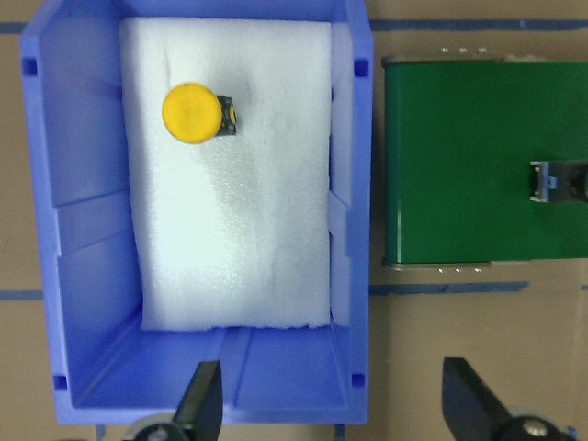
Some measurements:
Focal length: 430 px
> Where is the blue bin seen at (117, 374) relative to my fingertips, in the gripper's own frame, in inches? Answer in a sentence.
You'd move 5.7 inches to the left, 2.8 inches down and 5.6 inches forward.
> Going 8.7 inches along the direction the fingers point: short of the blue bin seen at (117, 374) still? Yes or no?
No.
